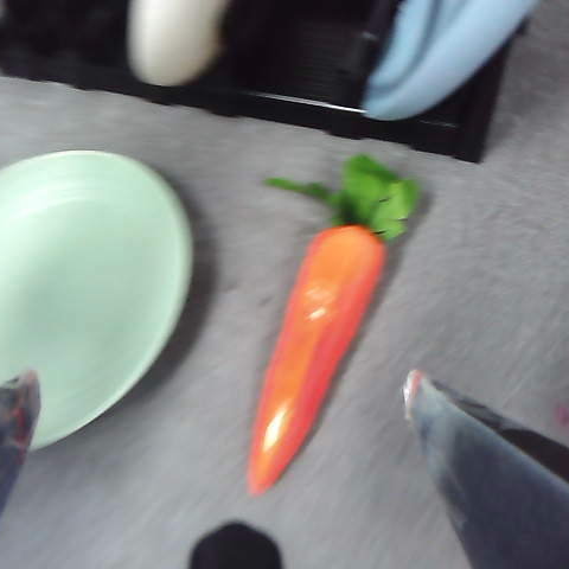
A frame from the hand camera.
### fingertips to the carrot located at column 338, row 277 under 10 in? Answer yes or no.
yes

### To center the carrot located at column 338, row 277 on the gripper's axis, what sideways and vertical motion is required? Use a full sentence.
The alignment correction needed for the carrot located at column 338, row 277 in the gripper's own frame is 2.2 in to the right and 0.9 in down.

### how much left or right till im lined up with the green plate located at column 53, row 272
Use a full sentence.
Relative to the jaws, the side-to-side position of the green plate located at column 53, row 272 is 4.6 in to the left.

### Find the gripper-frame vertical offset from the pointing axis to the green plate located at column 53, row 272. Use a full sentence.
In the tool frame, the vertical correction needed to align with the green plate located at column 53, row 272 is 2.0 in down.

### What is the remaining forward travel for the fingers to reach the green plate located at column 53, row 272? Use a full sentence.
Along the tool axis, the green plate located at column 53, row 272 sits beyond the tool tip by 8.7 in.

